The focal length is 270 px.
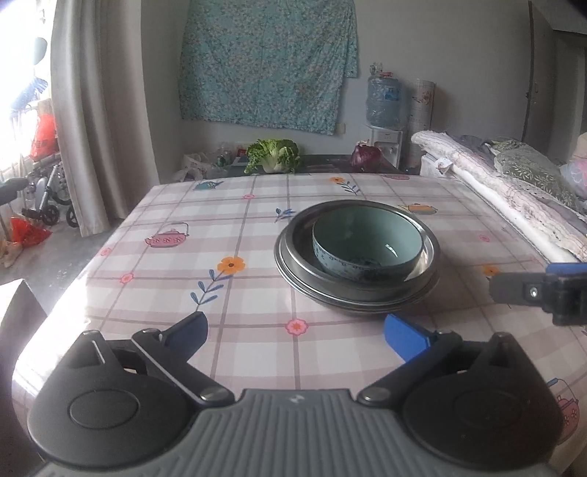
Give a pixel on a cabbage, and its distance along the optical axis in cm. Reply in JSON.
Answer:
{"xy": [273, 154], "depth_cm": 72.7}

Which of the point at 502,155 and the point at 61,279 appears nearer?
the point at 502,155

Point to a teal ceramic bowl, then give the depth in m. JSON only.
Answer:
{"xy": [367, 242], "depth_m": 0.314}

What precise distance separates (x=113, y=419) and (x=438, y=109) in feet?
8.159

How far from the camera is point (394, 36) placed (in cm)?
153.2

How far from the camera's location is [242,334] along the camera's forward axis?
0.833 ft

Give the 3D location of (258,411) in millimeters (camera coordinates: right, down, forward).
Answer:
(-8, 36, 53)

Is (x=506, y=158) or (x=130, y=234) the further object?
(x=506, y=158)

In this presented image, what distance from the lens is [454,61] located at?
158.5 cm

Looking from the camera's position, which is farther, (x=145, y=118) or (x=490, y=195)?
(x=145, y=118)

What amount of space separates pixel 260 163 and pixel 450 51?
6.925 ft

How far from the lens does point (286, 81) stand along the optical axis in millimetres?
1799

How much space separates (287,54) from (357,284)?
6.803 feet

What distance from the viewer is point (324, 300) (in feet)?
0.796

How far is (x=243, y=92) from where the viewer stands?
181.0cm

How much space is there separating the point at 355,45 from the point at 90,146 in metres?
1.960

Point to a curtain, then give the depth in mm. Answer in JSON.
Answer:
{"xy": [99, 110], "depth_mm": 1079}

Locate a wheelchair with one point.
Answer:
[44,195]

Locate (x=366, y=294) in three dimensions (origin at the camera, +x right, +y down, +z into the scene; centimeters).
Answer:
(6.1, 3.9, 23.1)

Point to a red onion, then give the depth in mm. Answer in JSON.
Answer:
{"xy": [365, 156], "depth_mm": 728}

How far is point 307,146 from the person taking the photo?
6.936ft

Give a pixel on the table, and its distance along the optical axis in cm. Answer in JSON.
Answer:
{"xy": [228, 220], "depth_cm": 43.8}

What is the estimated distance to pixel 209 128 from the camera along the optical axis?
77.14 inches
